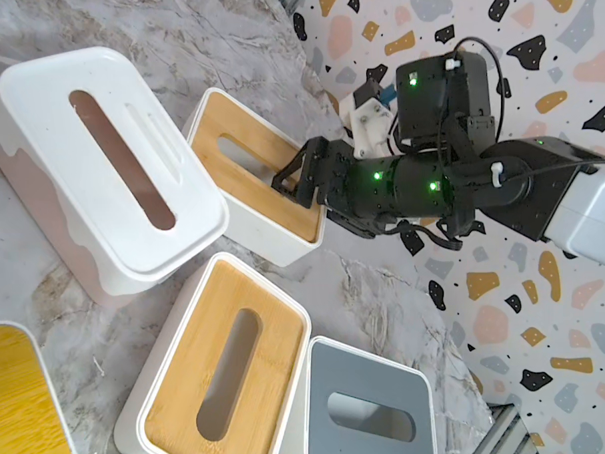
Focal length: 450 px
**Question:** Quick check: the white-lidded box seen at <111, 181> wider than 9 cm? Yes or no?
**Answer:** Yes.

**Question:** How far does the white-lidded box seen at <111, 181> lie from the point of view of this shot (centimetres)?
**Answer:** 35.4

